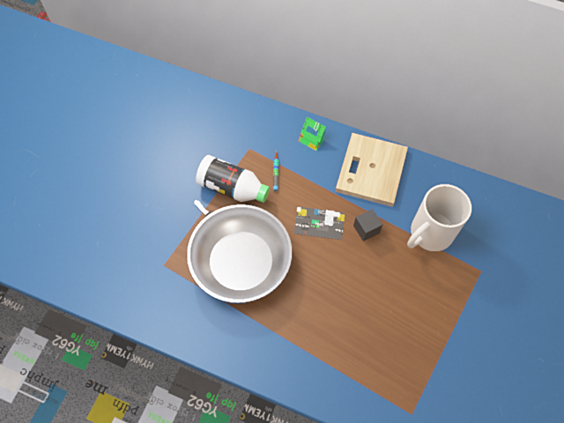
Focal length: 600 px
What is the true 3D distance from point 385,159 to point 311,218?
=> approx. 183 millimeters
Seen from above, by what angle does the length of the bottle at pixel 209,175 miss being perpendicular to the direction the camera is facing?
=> approx. 24 deg
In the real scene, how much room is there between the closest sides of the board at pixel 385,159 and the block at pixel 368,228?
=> approx. 34 millimeters
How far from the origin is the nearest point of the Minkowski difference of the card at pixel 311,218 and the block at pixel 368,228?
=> approx. 17 millimeters
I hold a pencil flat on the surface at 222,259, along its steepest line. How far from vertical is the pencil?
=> approx. 90 deg
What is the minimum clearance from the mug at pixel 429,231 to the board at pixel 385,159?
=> approx. 45 millimeters
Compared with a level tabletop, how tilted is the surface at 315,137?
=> approx. 59 deg
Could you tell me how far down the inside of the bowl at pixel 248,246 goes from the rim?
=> approx. 40 millimeters
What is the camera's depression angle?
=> approx. 65 deg
